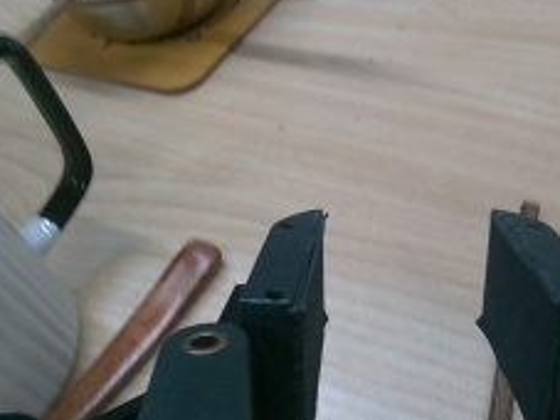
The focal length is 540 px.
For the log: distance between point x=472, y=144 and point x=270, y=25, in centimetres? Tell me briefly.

Straight line: 14.5 cm.

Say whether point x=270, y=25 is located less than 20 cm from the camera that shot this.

no

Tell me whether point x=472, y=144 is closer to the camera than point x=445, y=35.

yes

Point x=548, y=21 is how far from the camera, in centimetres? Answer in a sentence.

It's 25.4 cm away.

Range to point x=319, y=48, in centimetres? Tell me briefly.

Close to 27.9 cm.

